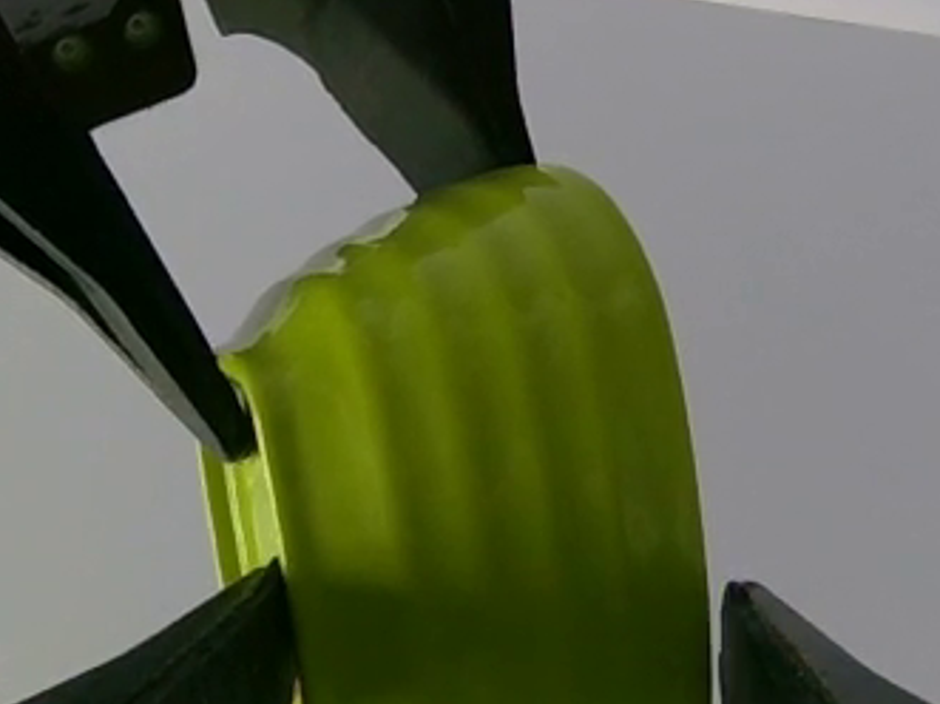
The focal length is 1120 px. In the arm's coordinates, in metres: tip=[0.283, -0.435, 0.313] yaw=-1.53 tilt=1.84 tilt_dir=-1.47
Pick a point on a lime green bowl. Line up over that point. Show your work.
Lime green bowl: at (467, 489)
Spot straight below the gripper: (511, 601)
Error right in the picture ≈ 0.001 m
Error up in the picture ≈ -0.023 m, ignoring height (the point only appears above the landing spot because of the viewpoint)
Picture right, in the arm's axes = (cos(yaw), sin(yaw)) = (cos(-1.53), sin(-1.53)) = (0.041, -0.999)
Picture up, in the arm's axes = (-sin(yaw), cos(yaw)) = (0.999, 0.041)
Move = error right · picture right + error up · picture up = 0.001 · (0.041, -0.999) + (-0.023) · (0.999, 0.041) = (-0.023, -0.002) m
Goal = tip + move = (0.283, -0.435) + (-0.023, -0.002) = (0.260, -0.437) m
Distance to move = √((-0.023)² + (-0.002)²) = 0.023 m
Lined up to begin with (within 0.02 m)? 0.023 ≥ 0.02, so no
